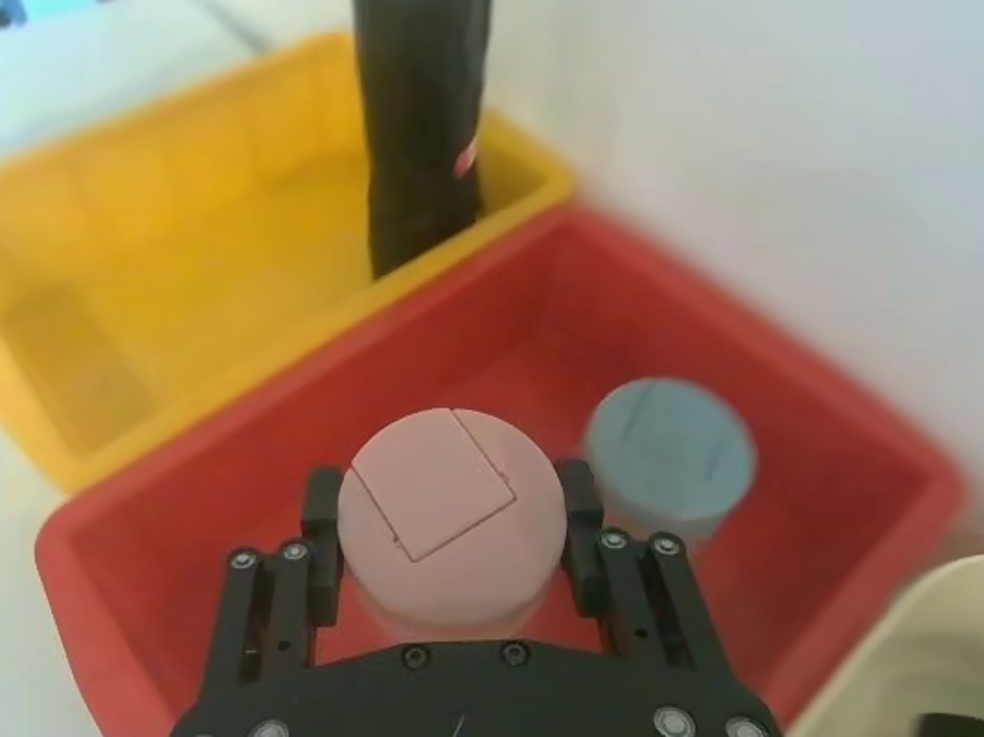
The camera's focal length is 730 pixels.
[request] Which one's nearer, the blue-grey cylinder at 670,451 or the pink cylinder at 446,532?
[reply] pink cylinder
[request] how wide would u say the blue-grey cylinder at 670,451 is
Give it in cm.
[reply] 4.7
